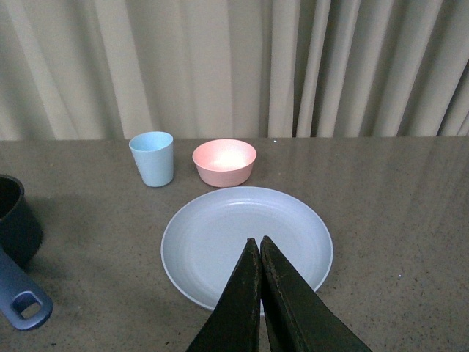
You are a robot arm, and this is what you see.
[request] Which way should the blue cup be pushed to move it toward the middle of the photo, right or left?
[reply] right
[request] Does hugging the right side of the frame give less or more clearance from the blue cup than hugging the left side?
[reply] more
